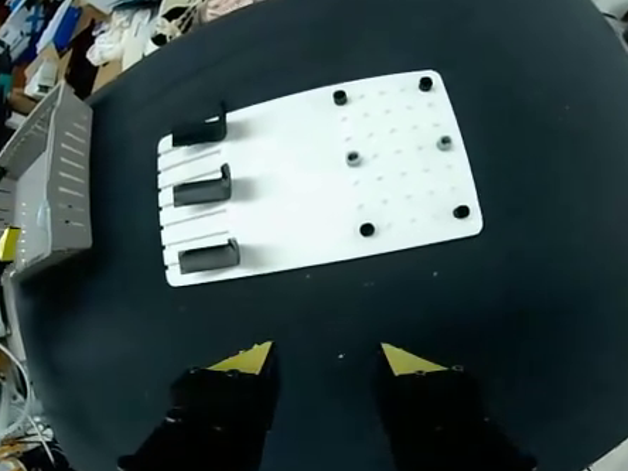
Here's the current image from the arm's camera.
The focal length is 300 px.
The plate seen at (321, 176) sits 252 mm from the camera.
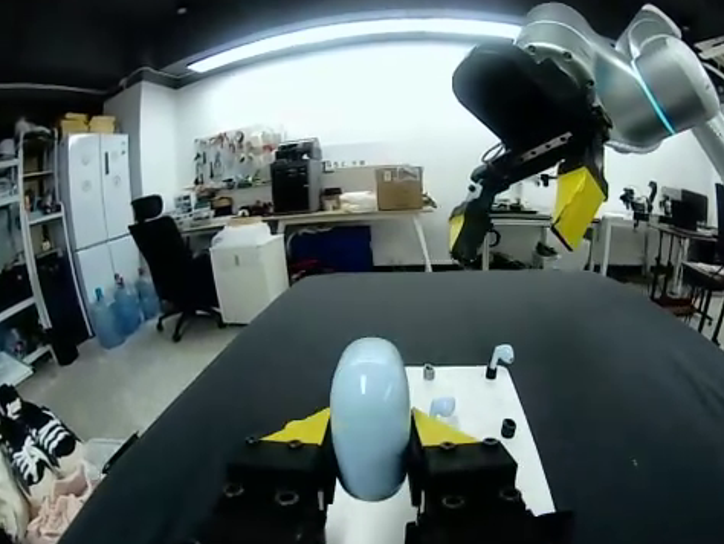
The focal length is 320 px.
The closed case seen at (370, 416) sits 84 mm from the camera.
